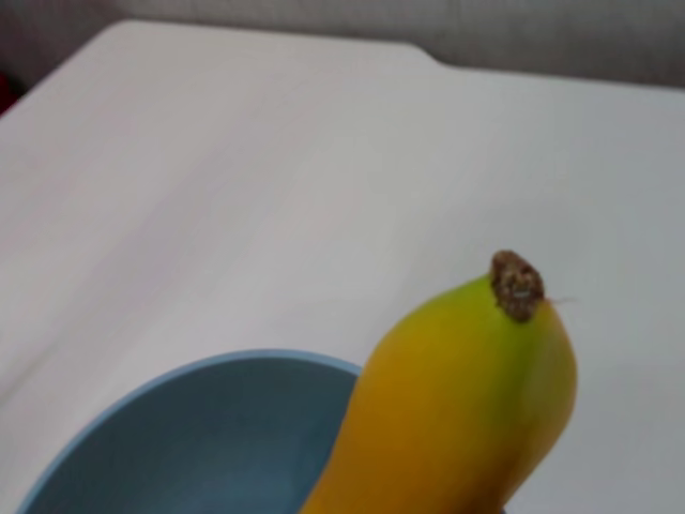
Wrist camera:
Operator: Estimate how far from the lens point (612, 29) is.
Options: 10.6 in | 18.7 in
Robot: 18.7 in
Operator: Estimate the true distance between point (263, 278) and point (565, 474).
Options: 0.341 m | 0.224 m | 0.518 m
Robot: 0.224 m
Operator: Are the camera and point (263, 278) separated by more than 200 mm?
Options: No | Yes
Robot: Yes
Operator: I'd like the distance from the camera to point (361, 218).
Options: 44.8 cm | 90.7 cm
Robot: 44.8 cm
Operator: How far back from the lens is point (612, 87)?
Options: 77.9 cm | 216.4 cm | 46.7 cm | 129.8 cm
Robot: 46.7 cm
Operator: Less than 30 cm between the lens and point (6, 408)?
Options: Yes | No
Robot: No
